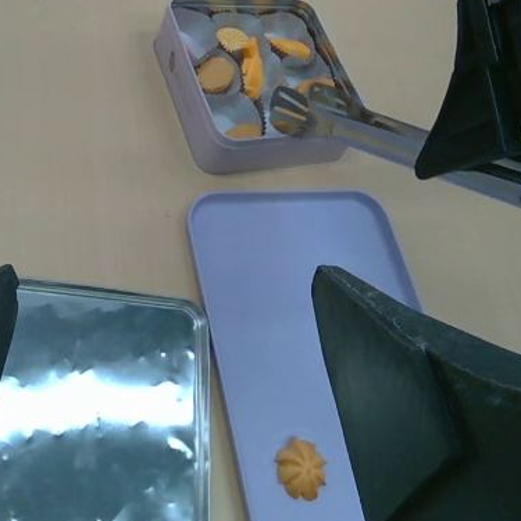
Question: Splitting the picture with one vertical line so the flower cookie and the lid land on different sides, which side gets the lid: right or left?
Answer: Left

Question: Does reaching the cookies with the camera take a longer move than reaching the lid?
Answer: Yes

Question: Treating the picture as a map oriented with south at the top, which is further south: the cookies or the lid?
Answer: The cookies

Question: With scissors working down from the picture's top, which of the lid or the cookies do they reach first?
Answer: The cookies

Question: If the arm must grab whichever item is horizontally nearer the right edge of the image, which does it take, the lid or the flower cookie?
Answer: The flower cookie

